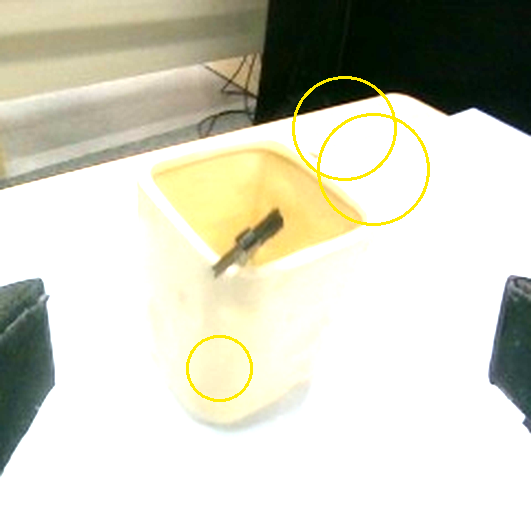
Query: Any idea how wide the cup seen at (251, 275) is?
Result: about 96 mm
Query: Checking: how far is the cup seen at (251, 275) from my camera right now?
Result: about 159 mm
